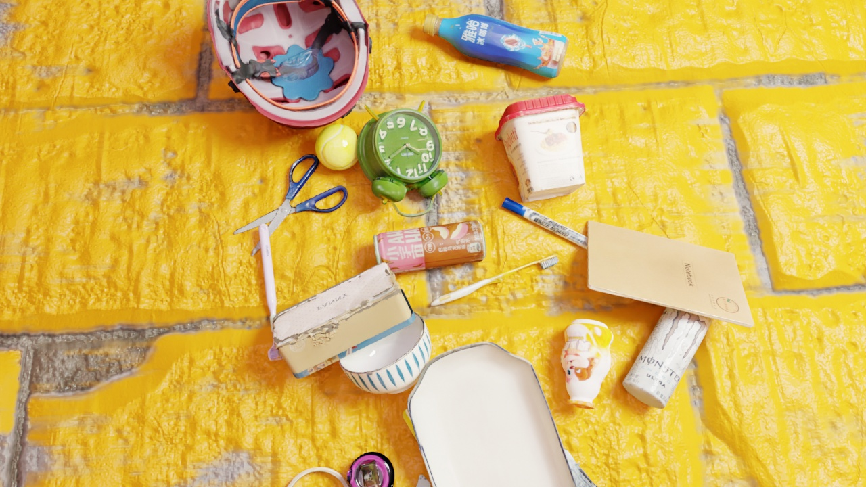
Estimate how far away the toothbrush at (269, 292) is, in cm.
83.5
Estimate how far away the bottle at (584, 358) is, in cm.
79.2
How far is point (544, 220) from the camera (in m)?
0.869
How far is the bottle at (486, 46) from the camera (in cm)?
94.3
